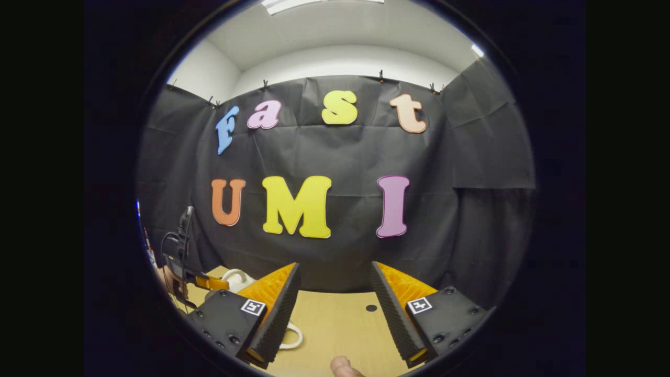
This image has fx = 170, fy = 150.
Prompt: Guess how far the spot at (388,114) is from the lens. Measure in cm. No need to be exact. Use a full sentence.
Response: Seen from the camera, the spot at (388,114) lies at a depth of 77 cm.

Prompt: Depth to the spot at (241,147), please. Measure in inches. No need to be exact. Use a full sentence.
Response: The spot at (241,147) is at a depth of 34 in.

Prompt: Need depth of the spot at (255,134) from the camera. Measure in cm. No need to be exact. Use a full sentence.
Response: Looking through the camera, the spot at (255,134) is about 83 cm away.

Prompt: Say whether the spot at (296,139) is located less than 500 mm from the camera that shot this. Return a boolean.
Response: False

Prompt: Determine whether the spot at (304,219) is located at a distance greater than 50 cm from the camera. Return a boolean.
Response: True

